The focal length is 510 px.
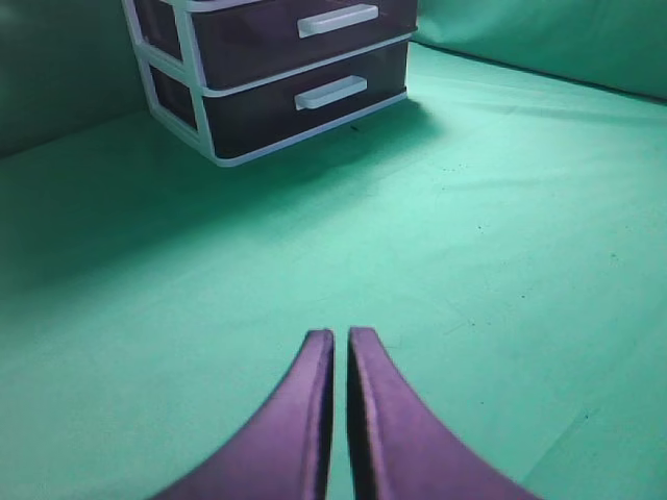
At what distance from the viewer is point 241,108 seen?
0.637 m

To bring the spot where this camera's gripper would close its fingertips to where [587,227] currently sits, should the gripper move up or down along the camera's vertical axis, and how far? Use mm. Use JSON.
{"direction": "up", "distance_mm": 38}

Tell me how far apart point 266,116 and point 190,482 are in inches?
24.87

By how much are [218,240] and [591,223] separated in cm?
39.2

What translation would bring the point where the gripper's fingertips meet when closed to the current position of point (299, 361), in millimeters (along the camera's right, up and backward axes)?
(-9, 7, 21)

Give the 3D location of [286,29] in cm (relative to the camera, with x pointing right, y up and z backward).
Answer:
(-5.7, 24.4, -61.8)

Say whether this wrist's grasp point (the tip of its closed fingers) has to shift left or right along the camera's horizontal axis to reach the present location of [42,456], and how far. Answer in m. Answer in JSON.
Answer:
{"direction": "left", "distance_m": 0.200}

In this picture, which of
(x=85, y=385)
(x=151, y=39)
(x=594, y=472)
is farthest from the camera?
(x=151, y=39)

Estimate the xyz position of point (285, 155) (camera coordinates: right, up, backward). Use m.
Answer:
(-0.064, 0.103, -0.679)

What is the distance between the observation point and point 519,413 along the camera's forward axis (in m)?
0.368

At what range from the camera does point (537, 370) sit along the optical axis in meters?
0.396

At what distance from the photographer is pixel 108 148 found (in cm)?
70.2

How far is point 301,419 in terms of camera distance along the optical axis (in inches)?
3.15

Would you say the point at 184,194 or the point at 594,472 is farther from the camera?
the point at 184,194

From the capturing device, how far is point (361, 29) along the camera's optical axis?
69.0 cm

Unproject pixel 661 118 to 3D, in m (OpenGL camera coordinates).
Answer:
(0.464, 0.163, -0.733)

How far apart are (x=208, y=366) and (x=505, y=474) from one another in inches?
9.01

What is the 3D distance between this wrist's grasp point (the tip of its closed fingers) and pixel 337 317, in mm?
329

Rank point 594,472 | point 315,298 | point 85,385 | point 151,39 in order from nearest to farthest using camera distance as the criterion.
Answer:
point 594,472 < point 85,385 < point 315,298 < point 151,39

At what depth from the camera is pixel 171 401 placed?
384 mm

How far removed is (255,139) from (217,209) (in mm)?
135

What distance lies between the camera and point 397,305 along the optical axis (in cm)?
45.5

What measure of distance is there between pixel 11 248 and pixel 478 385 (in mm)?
474

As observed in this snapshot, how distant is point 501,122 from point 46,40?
2.039 feet

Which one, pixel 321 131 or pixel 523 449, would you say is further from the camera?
pixel 321 131

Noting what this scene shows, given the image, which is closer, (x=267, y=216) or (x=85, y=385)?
(x=85, y=385)

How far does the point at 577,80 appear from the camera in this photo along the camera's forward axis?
0.844 m
